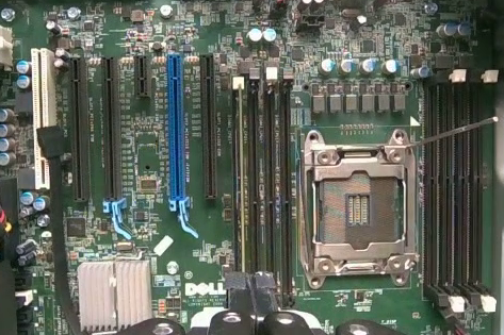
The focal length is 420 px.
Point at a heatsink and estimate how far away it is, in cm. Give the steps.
Pixel: (115, 296)
Opposite edges: (79, 297), (151, 292)
Size in pixels = √((151 − 79)² + (297 − 292)²) = 72 px
True size ≈ 4.5 cm
Distance from the camera = focal length × true size ÷ size in pixels = 420 × 4.5 ÷ 72 = 26.2 cm
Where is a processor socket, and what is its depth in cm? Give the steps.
Pixel: (357, 194)
Opposite edges: (356, 146), (358, 275)
Size in pixels = √((358 − 356)² + (275 − 146)²) = 129 px
True size ≈ 8.3 cm
Distance from the camera = focal length × true size ÷ size in pixels = 420 × 8.3 ÷ 129 = 27.0 cm
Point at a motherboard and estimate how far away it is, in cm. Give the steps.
Pixel: (243, 126)
Opposite edges: (1, 166), (491, 149)
Size in pixels = √((491 − 1)² + (166 − 149)²) = 490 px
True size ≈ 31.7 cm
Distance from the camera = focal length × true size ÷ size in pixels = 420 × 31.7 ÷ 490 = 27.2 cm
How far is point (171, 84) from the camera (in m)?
0.259
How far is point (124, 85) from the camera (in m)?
0.268
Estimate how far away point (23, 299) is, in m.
0.263
